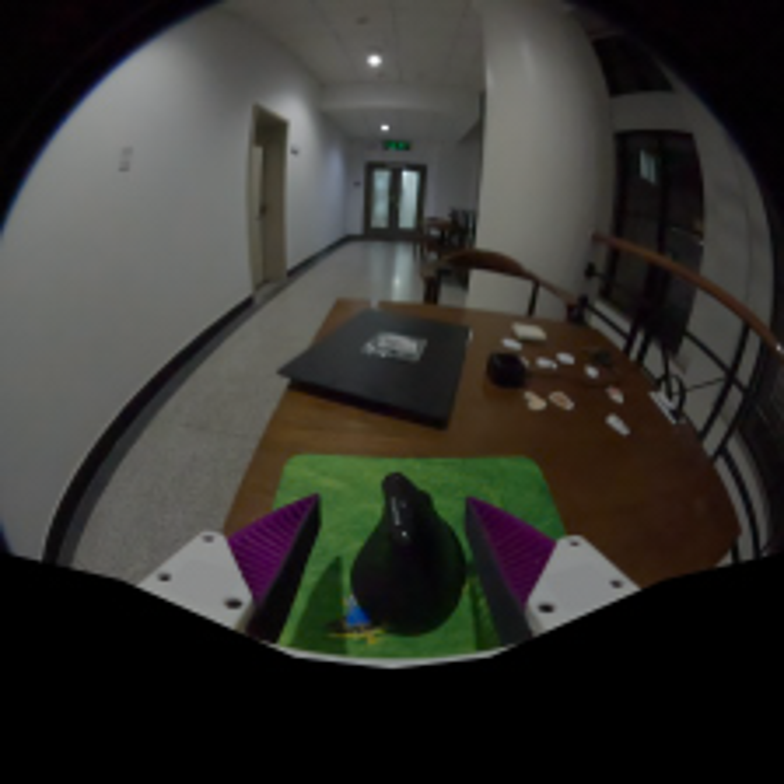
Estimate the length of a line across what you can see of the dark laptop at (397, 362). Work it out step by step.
Physical size ≈ 20.8 cm
Opposite edges: (320, 343), (456, 377)
Size in the image = sqrt((456 - 320)^2 + (377 - 343)^2) = 140 px
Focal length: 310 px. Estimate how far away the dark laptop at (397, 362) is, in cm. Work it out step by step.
Depth = focal length * physical size / size in the image = 310 * 20.8 / 140 = 46.1 cm
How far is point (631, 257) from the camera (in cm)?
357.5
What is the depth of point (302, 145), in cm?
285.5
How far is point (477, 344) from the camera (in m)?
0.530
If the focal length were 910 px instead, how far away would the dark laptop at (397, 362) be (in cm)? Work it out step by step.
Depth = focal length * physical size / size in the image = 910 * 20.8 / 140 = 135.2 cm
